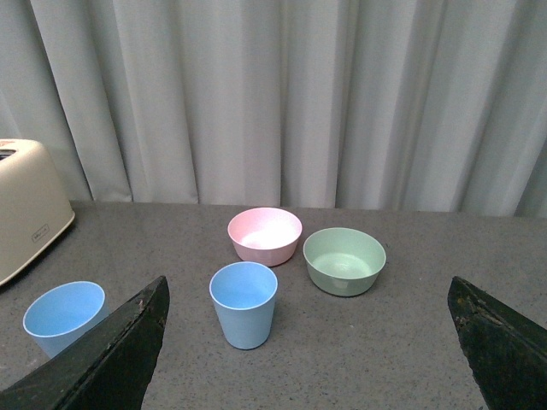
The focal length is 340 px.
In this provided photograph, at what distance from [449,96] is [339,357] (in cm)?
49.2

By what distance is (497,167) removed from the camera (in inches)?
26.25

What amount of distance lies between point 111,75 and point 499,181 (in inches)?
30.09

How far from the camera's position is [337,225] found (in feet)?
2.132

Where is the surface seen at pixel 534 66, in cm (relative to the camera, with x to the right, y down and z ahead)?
(43.4, -23.9, 56.2)

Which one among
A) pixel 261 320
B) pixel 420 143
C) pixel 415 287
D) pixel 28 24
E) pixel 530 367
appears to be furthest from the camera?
pixel 420 143

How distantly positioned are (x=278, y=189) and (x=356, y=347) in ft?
1.230

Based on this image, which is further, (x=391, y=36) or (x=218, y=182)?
(x=218, y=182)

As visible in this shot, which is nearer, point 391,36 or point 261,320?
point 261,320

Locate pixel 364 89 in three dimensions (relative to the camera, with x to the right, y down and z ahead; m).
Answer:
(0.164, -0.218, 0.615)

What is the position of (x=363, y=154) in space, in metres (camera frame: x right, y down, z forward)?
(0.178, -0.109, 0.675)

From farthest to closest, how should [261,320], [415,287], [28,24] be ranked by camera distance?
[28,24] → [415,287] → [261,320]

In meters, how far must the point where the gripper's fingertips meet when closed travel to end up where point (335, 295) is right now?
0.407

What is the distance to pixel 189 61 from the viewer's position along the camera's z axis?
0.585 meters

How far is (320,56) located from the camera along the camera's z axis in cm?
55.9

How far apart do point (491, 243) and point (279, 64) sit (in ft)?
1.595

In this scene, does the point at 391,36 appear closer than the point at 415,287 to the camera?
No

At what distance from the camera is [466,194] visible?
2.333ft

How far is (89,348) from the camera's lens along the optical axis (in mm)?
69

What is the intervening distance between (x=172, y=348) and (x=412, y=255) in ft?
1.305

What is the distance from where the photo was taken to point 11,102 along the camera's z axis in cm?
59.8

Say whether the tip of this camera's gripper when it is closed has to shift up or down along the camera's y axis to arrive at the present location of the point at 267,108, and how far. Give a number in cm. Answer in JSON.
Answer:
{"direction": "up", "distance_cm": 20.2}

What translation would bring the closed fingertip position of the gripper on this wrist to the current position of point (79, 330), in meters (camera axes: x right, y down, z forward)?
(-0.201, 0.097, 0.233)

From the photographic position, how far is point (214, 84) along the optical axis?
59.1cm

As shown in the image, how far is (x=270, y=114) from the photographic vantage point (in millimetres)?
617

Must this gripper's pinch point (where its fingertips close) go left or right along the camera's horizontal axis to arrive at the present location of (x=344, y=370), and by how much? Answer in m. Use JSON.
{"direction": "right", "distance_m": 0.072}

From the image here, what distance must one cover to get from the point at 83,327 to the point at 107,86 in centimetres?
45.7
